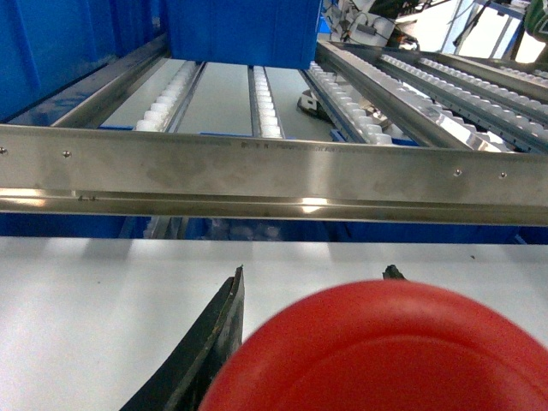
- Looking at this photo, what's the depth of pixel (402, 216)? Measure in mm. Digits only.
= 401
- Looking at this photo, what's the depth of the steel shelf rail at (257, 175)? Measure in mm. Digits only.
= 349
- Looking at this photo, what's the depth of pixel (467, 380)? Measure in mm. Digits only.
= 64
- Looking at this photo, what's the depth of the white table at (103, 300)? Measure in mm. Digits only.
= 378
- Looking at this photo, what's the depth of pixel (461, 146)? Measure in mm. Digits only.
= 387
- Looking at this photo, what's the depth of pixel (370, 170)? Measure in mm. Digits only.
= 359
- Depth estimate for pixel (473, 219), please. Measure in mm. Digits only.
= 419
